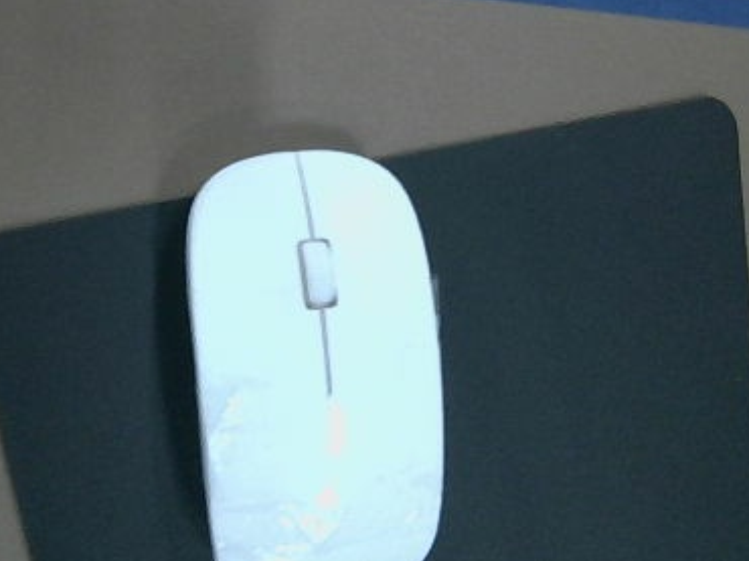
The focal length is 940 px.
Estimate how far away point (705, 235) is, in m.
0.259
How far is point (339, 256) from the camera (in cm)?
20.7
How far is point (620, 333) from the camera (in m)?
0.254
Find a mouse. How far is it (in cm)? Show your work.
Position in the image: (312, 379)
Edges: (196, 391), (440, 368)
Size in pixels = √((440 − 196)² + (391 − 368)²) = 245 px
Real size ≈ 5.6 cm
Distance from the camera = focal length × real size ÷ size in pixels = 940 × 5.6 ÷ 245 = 21.5 cm
